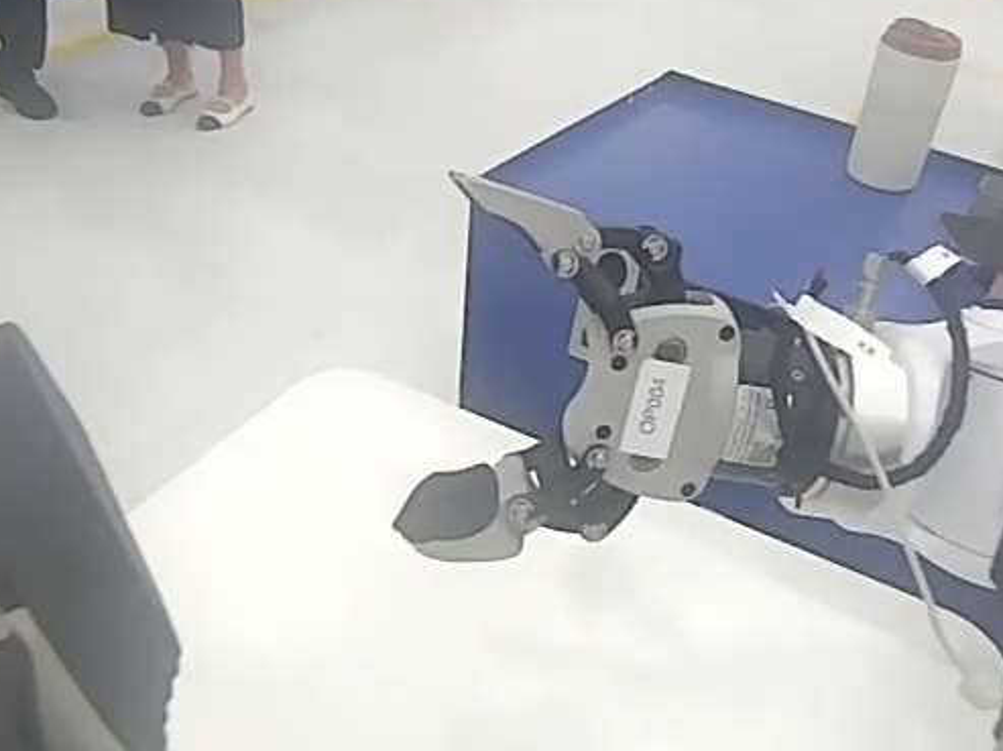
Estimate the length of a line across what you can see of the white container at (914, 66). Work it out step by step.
Physical size ≈ 16.0 cm
Opposite edges: (873, 188), (929, 24)
Apparent size = √((929 − 873)² + (188 − 24)²) = 173 px
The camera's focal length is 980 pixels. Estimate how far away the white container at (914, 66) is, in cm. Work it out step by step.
Distance from the camera = focal length × physical size ÷ apparent size = 980 × 16.0 ÷ 173 = 90.6 cm
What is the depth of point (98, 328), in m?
2.013
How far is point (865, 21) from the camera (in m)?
4.268
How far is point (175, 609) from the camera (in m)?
0.631
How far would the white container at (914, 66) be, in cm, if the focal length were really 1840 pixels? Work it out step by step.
Distance from the camera = focal length × physical size ÷ apparent size = 1840 × 16.0 ÷ 173 = 170.2 cm
